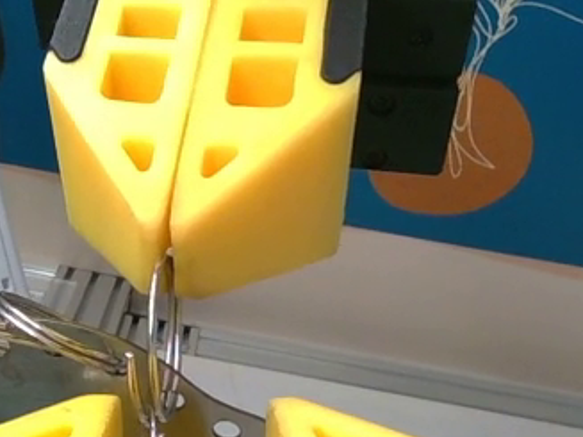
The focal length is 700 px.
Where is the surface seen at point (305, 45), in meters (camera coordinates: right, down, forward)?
(0.002, -0.027, 0.109)

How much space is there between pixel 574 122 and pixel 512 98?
0.066 meters

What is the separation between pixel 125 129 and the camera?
0.325 feet

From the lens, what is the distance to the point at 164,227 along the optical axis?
0.306ft

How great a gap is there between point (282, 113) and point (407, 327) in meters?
0.777

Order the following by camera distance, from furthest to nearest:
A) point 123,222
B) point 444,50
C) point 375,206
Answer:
point 375,206 → point 444,50 → point 123,222

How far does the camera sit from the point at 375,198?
0.762 metres

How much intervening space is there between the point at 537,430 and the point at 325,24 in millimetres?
738

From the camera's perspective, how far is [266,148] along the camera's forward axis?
0.323 ft

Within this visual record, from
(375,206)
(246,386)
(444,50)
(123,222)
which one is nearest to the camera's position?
(123,222)

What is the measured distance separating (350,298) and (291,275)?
75 millimetres

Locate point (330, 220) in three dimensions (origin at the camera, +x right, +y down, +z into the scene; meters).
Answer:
(0.006, 0.000, 0.115)

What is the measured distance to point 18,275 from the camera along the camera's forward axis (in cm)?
45.8

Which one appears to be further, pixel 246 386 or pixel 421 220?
pixel 421 220

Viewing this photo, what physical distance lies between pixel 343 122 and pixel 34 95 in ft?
2.164

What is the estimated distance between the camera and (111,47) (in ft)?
0.351

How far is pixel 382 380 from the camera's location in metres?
0.791

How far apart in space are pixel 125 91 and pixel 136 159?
1.5 cm

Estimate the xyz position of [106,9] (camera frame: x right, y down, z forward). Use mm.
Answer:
(-31, -35, 111)

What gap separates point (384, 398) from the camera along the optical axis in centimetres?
75.2

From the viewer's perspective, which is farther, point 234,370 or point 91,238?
point 234,370

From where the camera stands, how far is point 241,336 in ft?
2.696

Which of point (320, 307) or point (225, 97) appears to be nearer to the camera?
point (225, 97)
